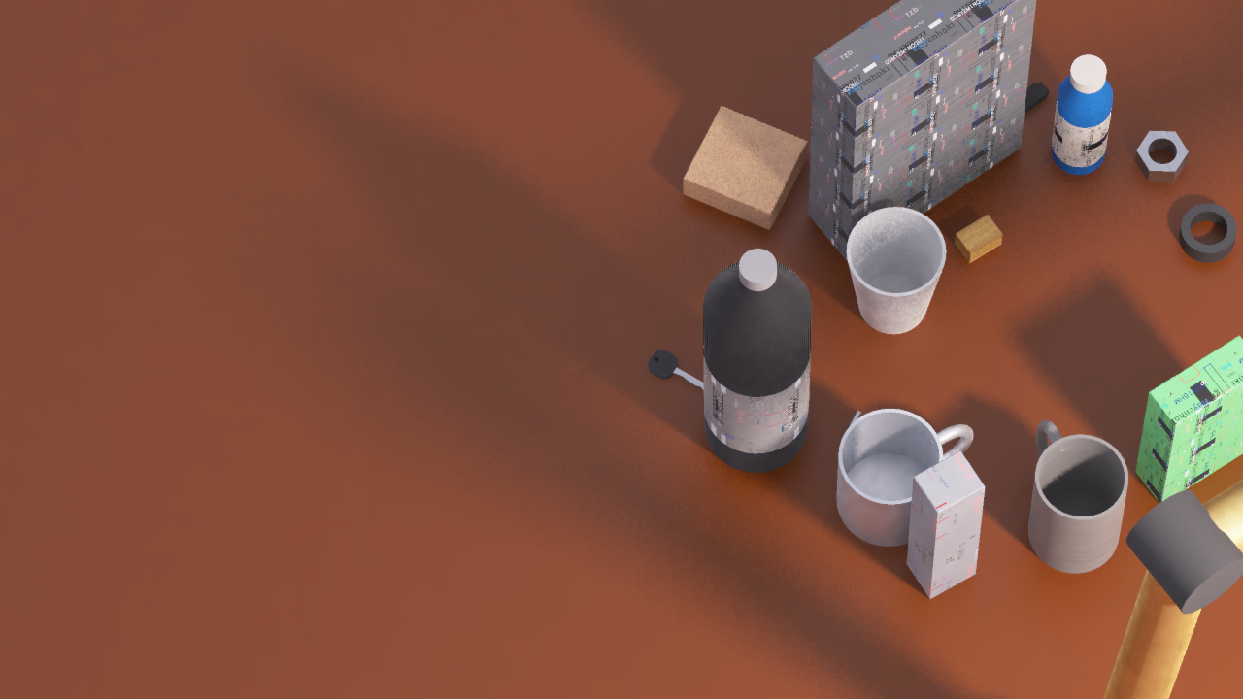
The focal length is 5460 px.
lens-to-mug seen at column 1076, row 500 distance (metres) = 4.58
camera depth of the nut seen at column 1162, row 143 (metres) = 4.71
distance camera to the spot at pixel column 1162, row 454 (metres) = 4.50
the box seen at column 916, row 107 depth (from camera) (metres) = 4.49
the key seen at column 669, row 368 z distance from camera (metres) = 4.64
